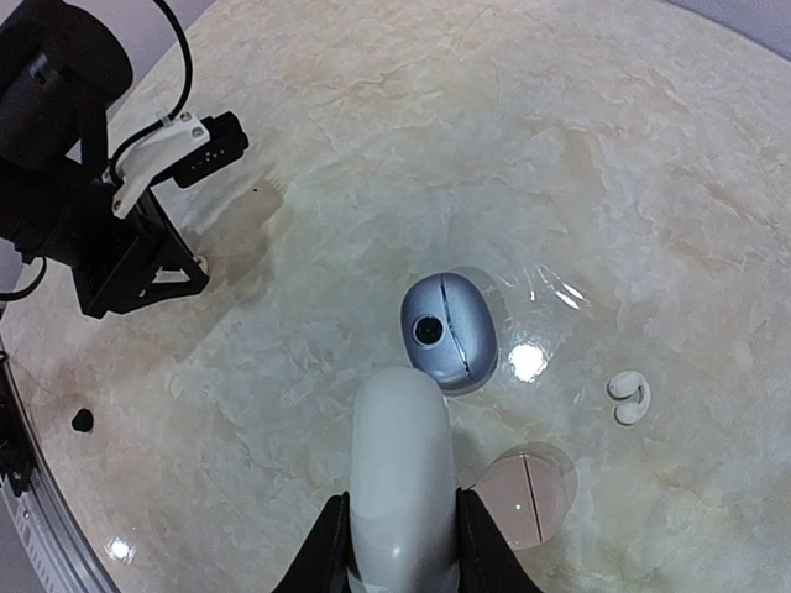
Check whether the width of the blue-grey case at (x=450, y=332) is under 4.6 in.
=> yes
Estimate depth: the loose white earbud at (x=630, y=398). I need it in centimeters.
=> I'd estimate 19.7 cm.
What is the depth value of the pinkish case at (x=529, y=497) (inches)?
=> 7.2 in from the camera.
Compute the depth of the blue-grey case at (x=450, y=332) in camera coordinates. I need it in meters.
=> About 0.210 m.
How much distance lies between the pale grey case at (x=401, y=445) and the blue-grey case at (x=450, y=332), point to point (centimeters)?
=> Approximately 13.0 cm.
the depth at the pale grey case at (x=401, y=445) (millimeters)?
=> That's 83 mm.
